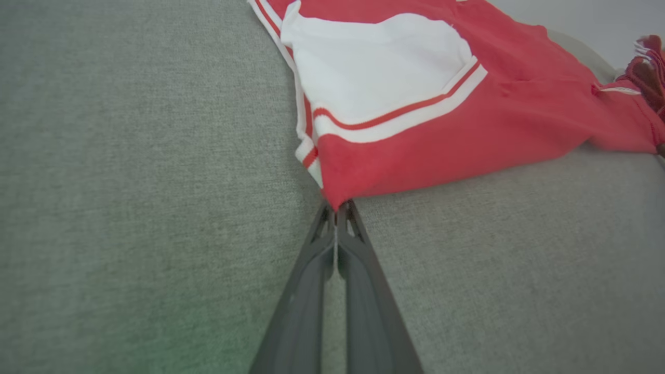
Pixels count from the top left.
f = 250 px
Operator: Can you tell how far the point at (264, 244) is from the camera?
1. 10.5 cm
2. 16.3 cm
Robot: 1
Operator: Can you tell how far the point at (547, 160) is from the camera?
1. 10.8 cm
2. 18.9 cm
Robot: 2
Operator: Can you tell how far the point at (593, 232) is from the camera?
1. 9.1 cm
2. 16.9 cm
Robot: 2
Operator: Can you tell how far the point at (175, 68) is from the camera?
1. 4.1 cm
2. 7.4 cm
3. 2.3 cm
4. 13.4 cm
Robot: 4
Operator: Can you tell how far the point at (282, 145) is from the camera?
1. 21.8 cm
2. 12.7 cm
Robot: 2
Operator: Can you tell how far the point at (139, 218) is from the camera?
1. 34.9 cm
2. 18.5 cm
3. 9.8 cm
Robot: 3
